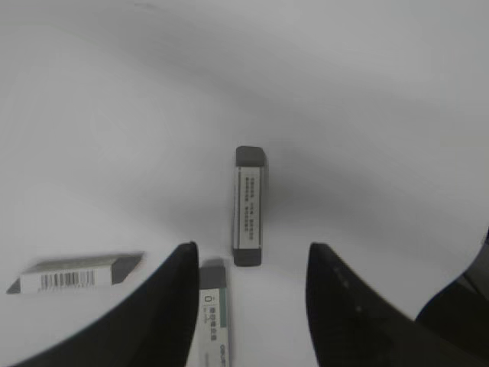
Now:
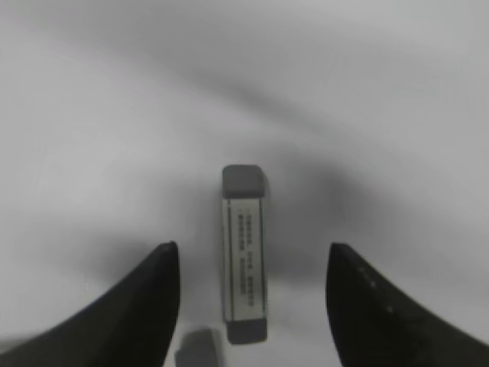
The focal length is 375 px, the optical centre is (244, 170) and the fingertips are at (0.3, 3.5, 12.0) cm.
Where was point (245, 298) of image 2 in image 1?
[247, 234]
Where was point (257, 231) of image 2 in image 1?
[258, 189]
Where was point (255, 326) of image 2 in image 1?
[253, 254]
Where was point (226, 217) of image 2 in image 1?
[237, 179]
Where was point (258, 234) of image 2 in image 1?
[258, 190]
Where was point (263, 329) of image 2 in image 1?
[258, 256]
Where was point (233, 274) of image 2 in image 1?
[240, 217]
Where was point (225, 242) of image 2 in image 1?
[235, 195]
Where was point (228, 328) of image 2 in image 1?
[235, 254]
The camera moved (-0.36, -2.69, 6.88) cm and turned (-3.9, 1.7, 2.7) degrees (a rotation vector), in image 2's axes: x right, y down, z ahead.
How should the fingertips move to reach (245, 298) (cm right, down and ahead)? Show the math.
In image 1: (247, 234)
Lens distortion: small
With the camera's turn undone = (247, 234) rotated by (3.9, -1.7, -2.7) degrees = (238, 208)
Parallax in y = 208 - 298 = -90 px
Pixels from centre = 208 - 170 = 38 px
Depth = (focal length · move down - pixels from centre · move ahead) / parallax = (375 · (-2.69) - 38 · 6.88) / (-90) = (-1008.75 - 261.44) / (-90) = -1270.19 / (-90) = 14.1 cm
Right of the camera = (x - centre x) · depth / focal length = (245 - 244) · 14.1 / 375 = 0.0 cm
Down from the camera = (y - centre y) · depth / focal length = (298 - 170) · 14.1 / 375 = 4.8 cm
Offset = (right, down, depth) - fingertips = (0.0, 4.8, 14.1) - (0.3, 3.5, 12.0) = (-0.3, 1.3, 2.1) cm
Between the fingers? no
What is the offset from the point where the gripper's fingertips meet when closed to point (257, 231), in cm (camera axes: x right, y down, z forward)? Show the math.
In image 1: (258, 189)
Lens distortion: small
With the camera's turn undone = (258, 189) rotated by (3.9, -1.7, -2.7) degrees = (247, 163)
Parallax in y = 163 - 231 = -68 px
Pixels from centre = 163 - 170 = -7 px
Depth = (focal length · move down - pixels from centre · move ahead) / parallax = (375 · (-2.69) - (-7) · 6.88) / (-68) = (-1008.75 - (-48.16)) / (-68) = -960.59 / (-68) = 14.1 cm
Right of the camera = (x - centre x) · depth / focal length = (257 - 244) · 14.1 / 375 = 0.5 cm
Down from the camera = (y - centre y) · depth / focal length = (231 - 170) · 14.1 / 375 = 2.3 cm
Offset = (right, down, depth) - fingertips = (0.5, 2.3, 14.1) - (0.3, 3.5, 12.0) = (0.2, -1.2, 2.1) cm
Between the fingers? no
